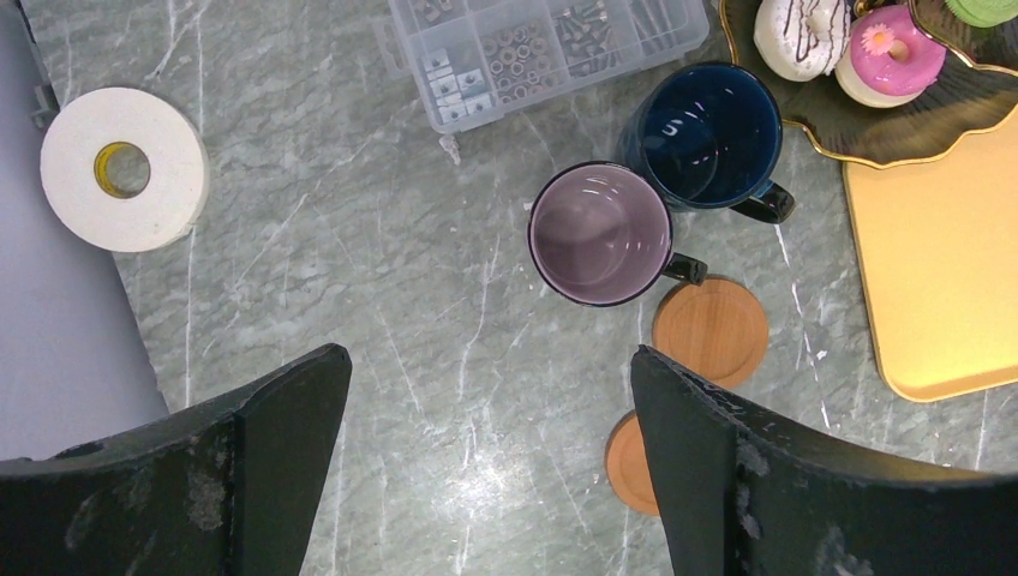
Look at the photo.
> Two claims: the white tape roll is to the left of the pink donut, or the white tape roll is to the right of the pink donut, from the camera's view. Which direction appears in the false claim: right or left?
right
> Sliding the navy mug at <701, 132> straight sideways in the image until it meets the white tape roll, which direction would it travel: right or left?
left
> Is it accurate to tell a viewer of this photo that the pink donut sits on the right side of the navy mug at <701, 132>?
yes
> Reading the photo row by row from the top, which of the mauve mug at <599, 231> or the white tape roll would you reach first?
the white tape roll
